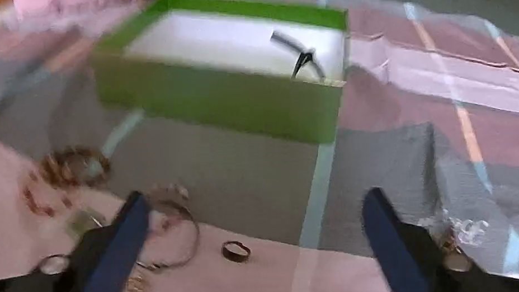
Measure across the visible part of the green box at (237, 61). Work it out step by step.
Physical size ≈ 30.0 cm
Endpoints: (100, 40), (344, 79)
Size in the image = √((344 - 100)² + (79 - 40)²) = 247 px
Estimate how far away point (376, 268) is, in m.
0.226
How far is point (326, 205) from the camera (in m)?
0.277
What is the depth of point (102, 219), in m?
0.252
